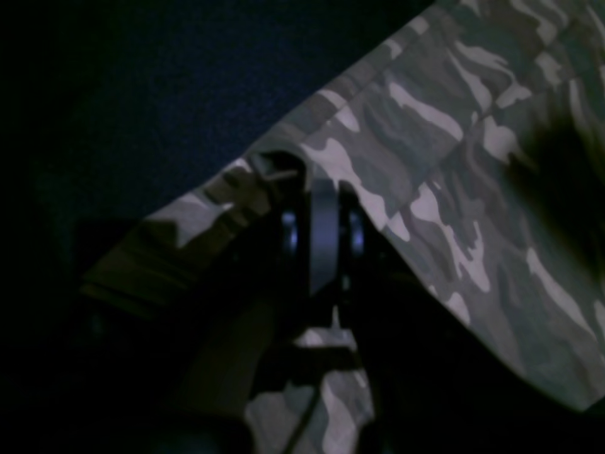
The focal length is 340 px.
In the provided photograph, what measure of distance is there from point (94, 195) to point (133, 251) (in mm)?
36

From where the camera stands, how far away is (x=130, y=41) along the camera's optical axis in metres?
0.19

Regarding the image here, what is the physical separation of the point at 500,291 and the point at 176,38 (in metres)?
0.22

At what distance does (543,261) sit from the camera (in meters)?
0.19

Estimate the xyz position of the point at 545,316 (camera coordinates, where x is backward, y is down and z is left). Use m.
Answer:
(-0.181, 0.049, -0.134)

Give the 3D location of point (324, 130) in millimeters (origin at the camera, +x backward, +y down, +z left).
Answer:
(-178, -50, -12)

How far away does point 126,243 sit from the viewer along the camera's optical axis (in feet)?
0.56

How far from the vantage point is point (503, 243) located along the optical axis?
18.6 cm

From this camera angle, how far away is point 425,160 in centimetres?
17.9

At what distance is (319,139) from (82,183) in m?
0.12

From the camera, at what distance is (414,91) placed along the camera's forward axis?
7.24 inches

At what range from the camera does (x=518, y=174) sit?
19.3cm

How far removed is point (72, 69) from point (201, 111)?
70 millimetres

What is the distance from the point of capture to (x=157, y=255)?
16.8 cm

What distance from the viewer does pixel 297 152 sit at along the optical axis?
0.572 ft

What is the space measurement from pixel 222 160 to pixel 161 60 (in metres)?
0.07

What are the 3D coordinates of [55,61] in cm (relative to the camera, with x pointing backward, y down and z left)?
(-18.4, -8.6, 12.8)

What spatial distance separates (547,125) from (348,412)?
20.2 centimetres
